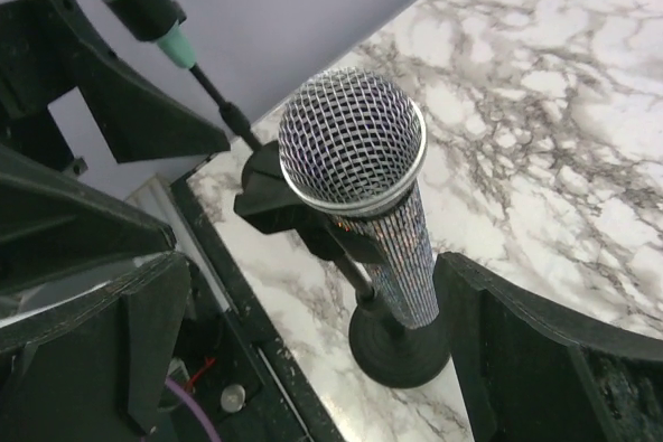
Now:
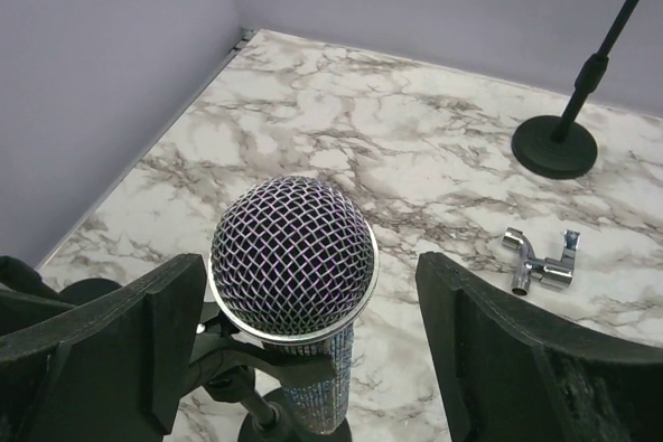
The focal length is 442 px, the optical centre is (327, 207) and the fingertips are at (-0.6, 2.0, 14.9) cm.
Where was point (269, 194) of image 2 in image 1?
[328, 78]
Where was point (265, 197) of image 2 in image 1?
[324, 81]
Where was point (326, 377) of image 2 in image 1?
[379, 261]
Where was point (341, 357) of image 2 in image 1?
[396, 248]
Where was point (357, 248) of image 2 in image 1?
[384, 143]
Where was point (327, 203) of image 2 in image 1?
[371, 97]
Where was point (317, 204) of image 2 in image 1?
[361, 95]
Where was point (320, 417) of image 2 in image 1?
[397, 307]
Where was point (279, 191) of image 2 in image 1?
[337, 78]
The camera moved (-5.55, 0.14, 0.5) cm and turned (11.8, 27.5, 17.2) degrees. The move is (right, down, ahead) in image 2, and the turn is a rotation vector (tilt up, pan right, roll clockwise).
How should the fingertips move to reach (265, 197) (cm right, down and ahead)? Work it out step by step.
Same point in image 1: (324, 81)
Lens distortion: small
With the camera's turn undone = (324, 81) rotated by (-11.8, -27.5, -17.2) degrees = (71, 206)
Shift in x = 71 − 265 = -194 px
Pixels from centre = 71 − 327 = -256 px
Depth = (focal length × move right − pixels from centre × move ahead) ÷ shift = (442 × (-5.55) − (-256) × 0.5) ÷ (-194) = (-2453.1 − (-128)) ÷ (-194) = -2325.1 ÷ (-194) = 12.0 cm
Right of the camera = (x − centre x) × depth ÷ focal length = (265 − 327) × 12.0 ÷ 442 = -1.7 cm
Down from the camera = (y − centre y) × depth ÷ focal length = (197 − 207) × 12.0 ÷ 442 = -0.3 cm
Offset = (right, down, depth) − fingertips = (-1.7, -0.3, 12.0) − (-0.6, 2.0, 14.9) = (-1.1, -2.3, -2.9) cm
Between the fingers? no
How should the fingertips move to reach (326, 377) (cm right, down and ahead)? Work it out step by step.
Same point in image 1: (379, 261)
Lens distortion: small
With the camera's turn undone = (379, 261) rotated by (-11.8, -27.5, -17.2) degrees = (190, 377)
Shift in x = 190 − 326 = -136 px
Pixels from centre = 190 − 327 = -137 px
Depth = (focal length × move right − pixels from centre × move ahead) ÷ shift = (442 × (-5.55) − (-137) × 0.5) ÷ (-136) = (-2453.1 − (-68.5)) ÷ (-136) = -2384.6 ÷ (-136) = 17.5 cm
Right of the camera = (x − centre x) × depth ÷ focal length = (326 − 327) × 17.5 ÷ 442 = 0.0 cm
Down from the camera = (y − centre y) × depth ÷ focal length = (377 − 207) × 17.5 ÷ 442 = 6.7 cm
Offset = (right, down, depth) − fingertips = (0.0, 6.7, 17.5) − (-0.6, 2.0, 14.9) = (0.6, 4.7, 2.6) cm
Between the fingers? no
